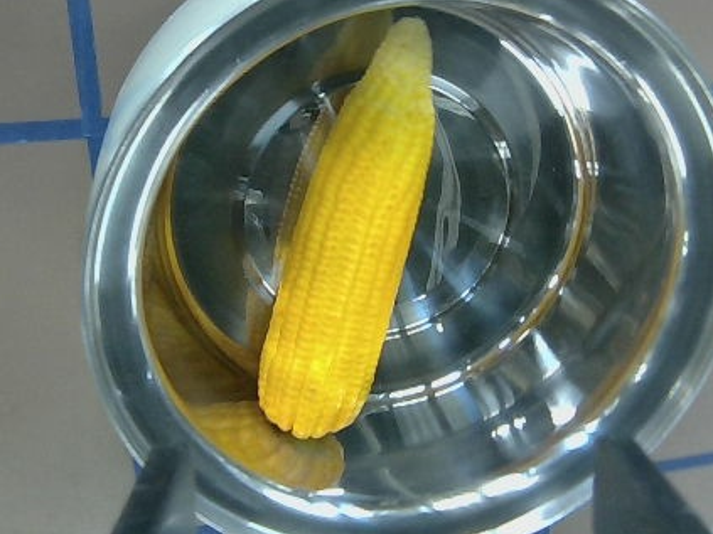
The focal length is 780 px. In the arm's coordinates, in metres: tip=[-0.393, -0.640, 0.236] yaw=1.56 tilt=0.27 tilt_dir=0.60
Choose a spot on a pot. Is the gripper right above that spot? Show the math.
Pot: at (562, 317)
Going straight down, the gripper lands at: (288, 185)
Gap right in the image ≈ 0.116 m
Gap up in the image ≈ -0.057 m
Image right, in the arm's axes = (cos(yaw), sin(yaw)) = (cos(1.56), sin(1.56)) = (0.011, 1.000)
Image up, in the arm's axes = (-sin(yaw), cos(yaw)) = (-1.000, 0.011)
Move = gap right × image right + gap up × image up = 0.116 × (0.011, 1.000) + (-0.057) × (-1.000, 0.011) = (0.058, 0.115) m
New position = tip + move = (-0.393, -0.640) + (0.058, 0.115) = (-0.335, -0.525) m
Distance to move = √(0.058² + 0.115²) = 0.129 m
Lined up (within 0.02 m)? 0.129 ≥ 0.02, so no
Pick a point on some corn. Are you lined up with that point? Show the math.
Corn: at (344, 261)
Going straight down, the gripper lands at: (288, 185)
Gap right in the image ≈ 0.017 m
Gap up in the image ≈ -0.018 m
Image right, in the arm's axes = (cos(yaw), sin(yaw)) = (cos(1.56), sin(1.56)) = (0.011, 1.000)
Image up, in the arm's axes = (-sin(yaw), cos(yaw)) = (-1.000, 0.011)
Move = gap right × image right + gap up × image up = 0.017 × (0.011, 1.000) + (-0.018) × (-1.000, 0.011) = (0.018, 0.017) m
New position = tip + move = (-0.393, -0.640) + (0.018, 0.017) = (-0.375, -0.623) m
Distance to move = √(0.018² + 0.017²) = 0.025 m
Lined up (within 0.02 m)? 0.025 ≥ 0.02, so no
